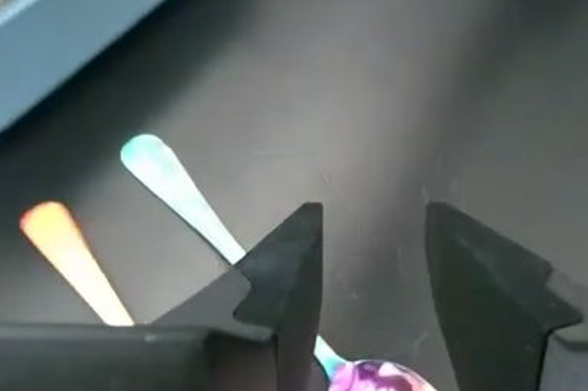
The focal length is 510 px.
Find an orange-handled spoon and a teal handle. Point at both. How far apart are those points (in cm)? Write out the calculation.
Orange-handled spoon: at (66, 253), depth ≈ 21.0 cm
Teal handle: at (172, 179), depth ≈ 24.0 cm
Offset in the image plane ≈ 4.5 cm
Depth offset = 24.0 - 21.0 = 3.0 cm
Distance = √(offset in the image plane² + depth offset²) = √(4.5² + 3.0²) = 5.4 cm
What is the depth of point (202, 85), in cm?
27.0
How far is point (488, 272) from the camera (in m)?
0.07
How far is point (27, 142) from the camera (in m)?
0.24
